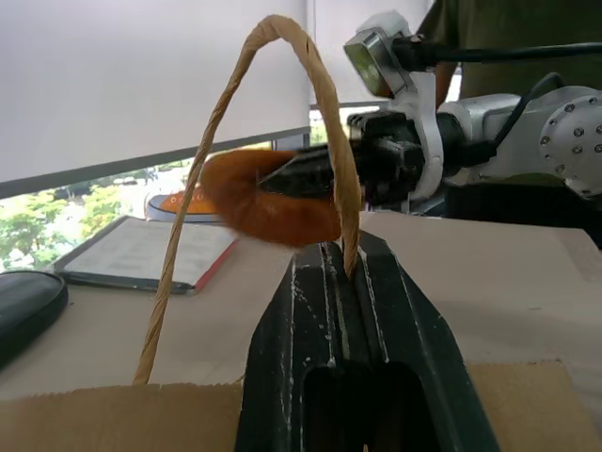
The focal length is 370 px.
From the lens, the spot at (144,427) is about seven centimetres away.
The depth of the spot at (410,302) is seven centimetres.
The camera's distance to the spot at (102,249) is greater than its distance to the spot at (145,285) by seven centimetres.
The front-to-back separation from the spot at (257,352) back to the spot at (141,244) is fifty centimetres.
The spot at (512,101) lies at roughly twenty-seven centimetres from the camera.
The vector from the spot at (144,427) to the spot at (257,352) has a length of three centimetres.
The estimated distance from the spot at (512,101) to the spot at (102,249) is fifty-five centimetres.
